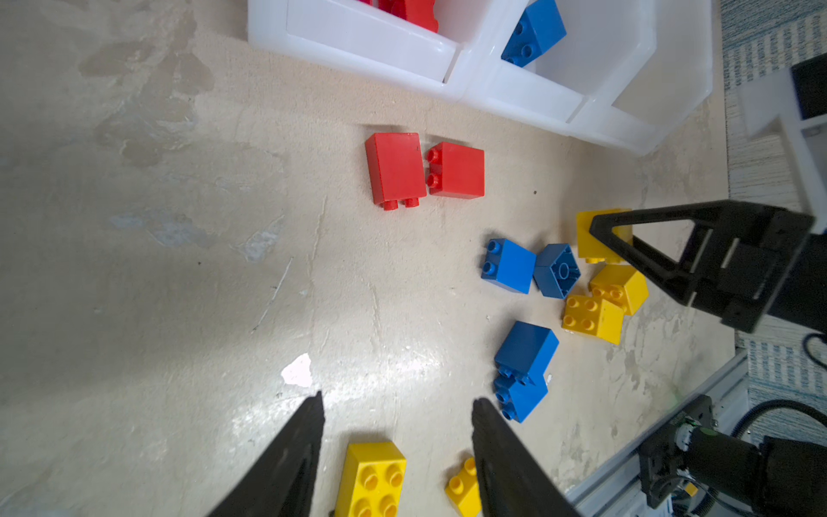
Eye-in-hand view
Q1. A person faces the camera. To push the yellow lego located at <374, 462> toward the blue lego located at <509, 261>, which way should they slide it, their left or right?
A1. left

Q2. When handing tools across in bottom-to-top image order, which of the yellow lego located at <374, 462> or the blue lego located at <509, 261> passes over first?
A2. the yellow lego

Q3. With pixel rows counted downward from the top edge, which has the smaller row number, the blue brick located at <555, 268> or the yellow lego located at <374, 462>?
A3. the blue brick

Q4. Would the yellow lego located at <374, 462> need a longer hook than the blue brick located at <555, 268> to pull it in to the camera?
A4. no

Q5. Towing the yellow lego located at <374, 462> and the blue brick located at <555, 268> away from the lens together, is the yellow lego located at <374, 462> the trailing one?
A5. yes

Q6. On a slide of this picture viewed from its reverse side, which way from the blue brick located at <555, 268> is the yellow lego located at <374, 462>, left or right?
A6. right

